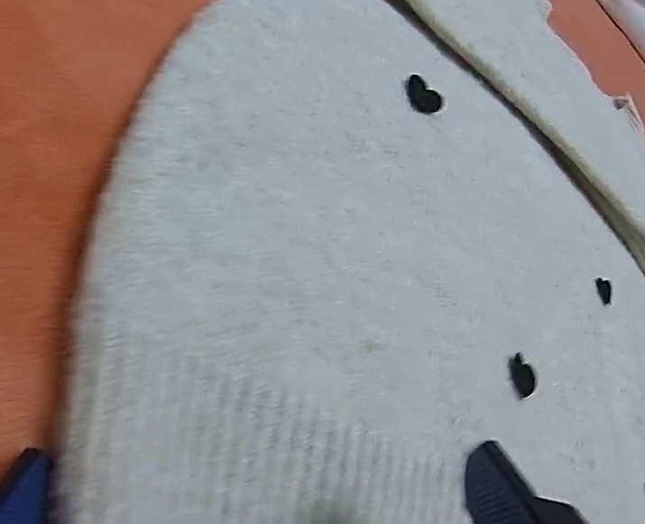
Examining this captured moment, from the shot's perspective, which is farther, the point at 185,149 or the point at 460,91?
the point at 460,91

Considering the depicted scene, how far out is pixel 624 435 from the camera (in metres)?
0.256

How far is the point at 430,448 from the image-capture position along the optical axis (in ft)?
0.526

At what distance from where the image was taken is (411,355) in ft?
0.560

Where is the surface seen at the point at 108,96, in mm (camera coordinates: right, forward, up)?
(-60, 146, 48)

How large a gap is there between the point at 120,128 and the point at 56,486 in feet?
0.318

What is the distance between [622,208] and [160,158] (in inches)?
13.73

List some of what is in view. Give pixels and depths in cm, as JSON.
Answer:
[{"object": "small cream knit sweater", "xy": [350, 285], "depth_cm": 16.4}]

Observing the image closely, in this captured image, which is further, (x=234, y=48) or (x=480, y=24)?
(x=480, y=24)

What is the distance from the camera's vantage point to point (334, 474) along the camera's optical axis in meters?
0.134

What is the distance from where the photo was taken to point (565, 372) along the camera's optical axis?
233 mm

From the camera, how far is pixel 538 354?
0.223m

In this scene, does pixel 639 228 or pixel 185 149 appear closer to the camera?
pixel 185 149

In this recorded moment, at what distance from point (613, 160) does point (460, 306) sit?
28.9 cm

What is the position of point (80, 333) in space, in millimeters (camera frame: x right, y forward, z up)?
(-51, 109, -15)

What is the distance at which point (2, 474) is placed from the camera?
0.310 ft

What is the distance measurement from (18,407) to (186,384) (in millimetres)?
37

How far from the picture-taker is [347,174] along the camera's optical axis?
18.5cm
